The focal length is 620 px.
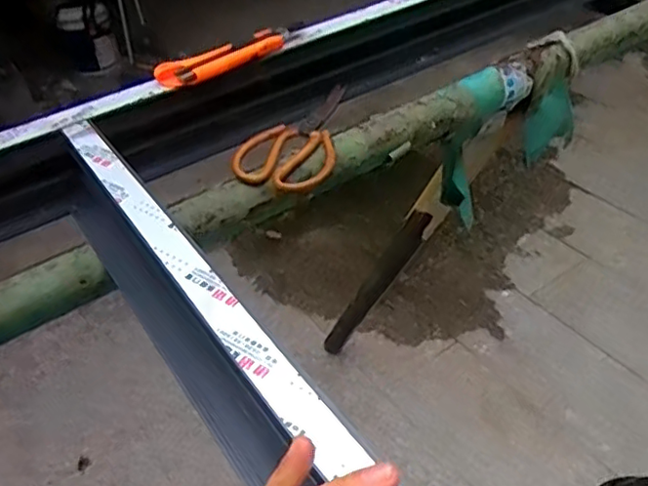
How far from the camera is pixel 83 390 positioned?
1.73m

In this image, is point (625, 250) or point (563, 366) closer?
point (563, 366)

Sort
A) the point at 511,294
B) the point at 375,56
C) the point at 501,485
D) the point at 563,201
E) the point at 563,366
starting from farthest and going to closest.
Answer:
the point at 563,201 > the point at 511,294 > the point at 563,366 > the point at 501,485 > the point at 375,56

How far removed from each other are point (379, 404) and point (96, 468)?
0.74 metres

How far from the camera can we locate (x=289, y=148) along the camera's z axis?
64.1cm

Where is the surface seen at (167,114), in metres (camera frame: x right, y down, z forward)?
(-0.158, -0.129, 0.617)

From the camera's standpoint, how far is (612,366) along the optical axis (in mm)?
1664

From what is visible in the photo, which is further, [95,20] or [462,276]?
[95,20]

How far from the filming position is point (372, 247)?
6.959 ft

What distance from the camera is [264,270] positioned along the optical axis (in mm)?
1983

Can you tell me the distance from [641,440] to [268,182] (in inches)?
52.14

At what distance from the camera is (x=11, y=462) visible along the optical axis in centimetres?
160.5

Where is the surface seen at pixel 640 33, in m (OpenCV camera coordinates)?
(0.442, -0.292, 0.864)

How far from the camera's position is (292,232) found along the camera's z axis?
2.08m

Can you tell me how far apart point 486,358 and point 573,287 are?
0.39m

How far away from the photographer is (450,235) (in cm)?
212.6

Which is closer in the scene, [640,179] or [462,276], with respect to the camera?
[462,276]

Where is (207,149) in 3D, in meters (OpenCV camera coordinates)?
(-0.125, -0.100, 0.659)

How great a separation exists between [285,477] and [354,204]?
6.047 ft

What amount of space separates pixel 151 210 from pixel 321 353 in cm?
134.5

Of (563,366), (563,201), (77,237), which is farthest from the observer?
(563,201)

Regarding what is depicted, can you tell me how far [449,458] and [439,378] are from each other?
0.789 ft

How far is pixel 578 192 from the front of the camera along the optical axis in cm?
227.0
